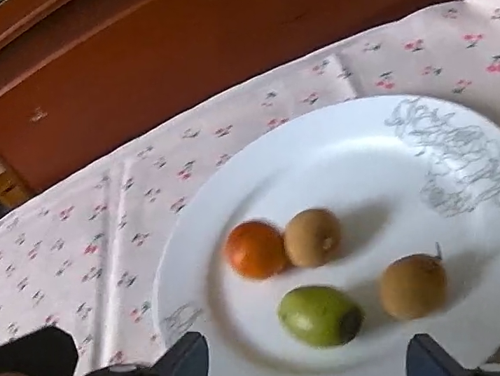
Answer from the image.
true width of the brown fruit seen at (311, 236): 2.8 cm.
the orange seen at (254, 250) grasp width: 3.2 cm.
farther from viewpoint the white plate seen at (452, 164) vs the green fruit seen at (321, 314): The white plate.
